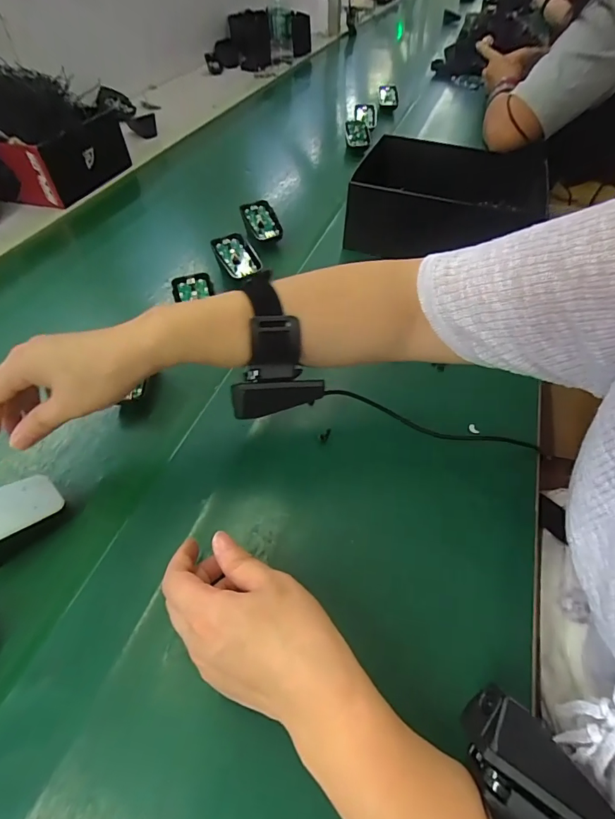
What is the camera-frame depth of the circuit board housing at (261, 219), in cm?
60.9
